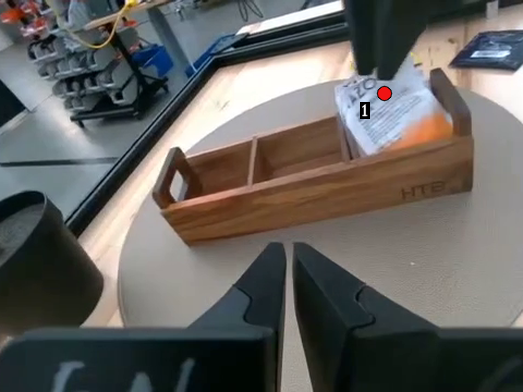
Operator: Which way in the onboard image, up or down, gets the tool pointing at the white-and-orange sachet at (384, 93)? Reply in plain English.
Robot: Up, in the camera frame.
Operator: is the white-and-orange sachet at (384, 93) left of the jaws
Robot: Nope
